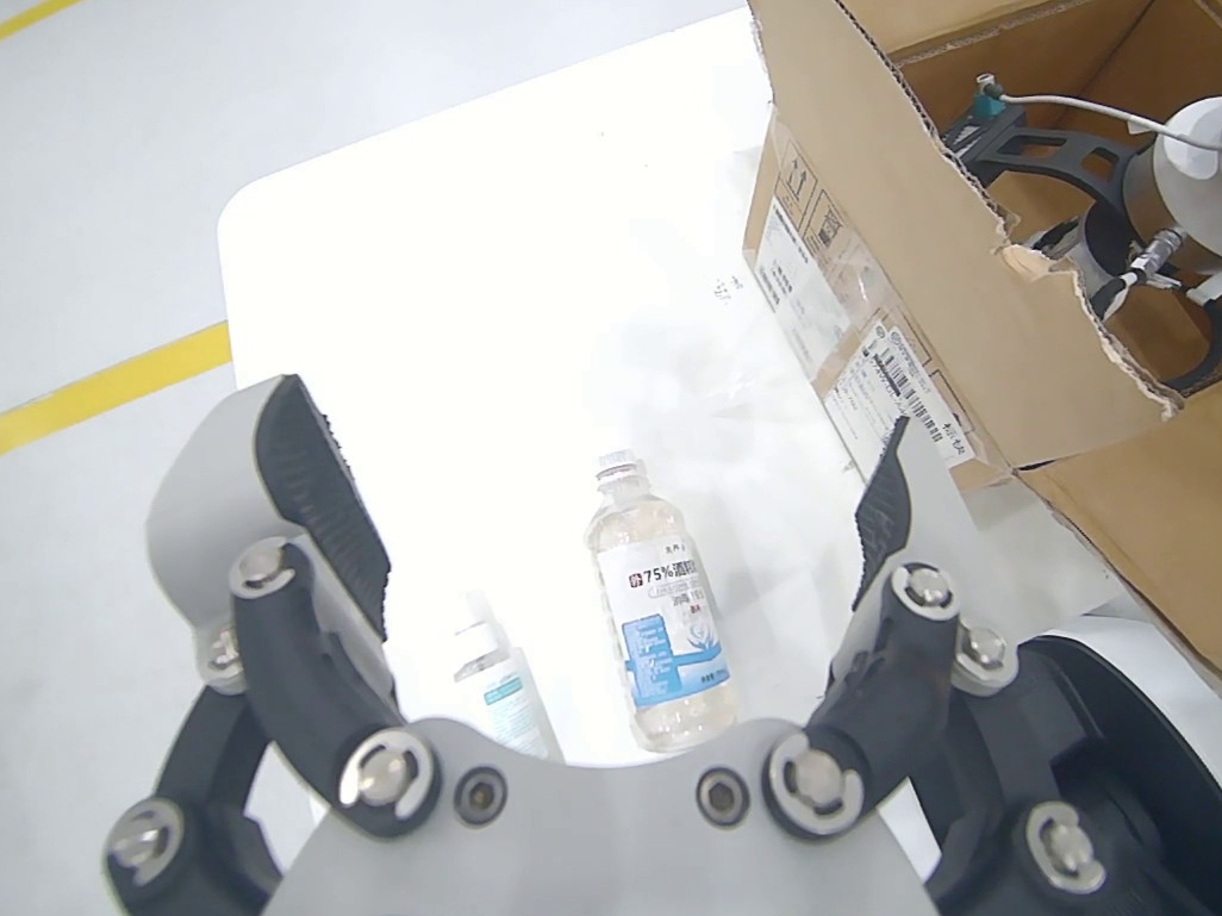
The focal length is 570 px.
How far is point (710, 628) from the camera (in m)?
0.33
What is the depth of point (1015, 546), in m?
0.38
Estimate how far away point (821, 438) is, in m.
0.42
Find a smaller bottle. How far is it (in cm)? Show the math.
Location: (493, 679)
Edges: (462, 694), (528, 669)
Apparent size = sqrt((528 - 462)^2 + (694 - 669)^2) = 71 px
Real size ≈ 4.3 cm
Distance from the camera = focal length * real size / apparent size = 570 * 4.3 / 71 = 34.5 cm
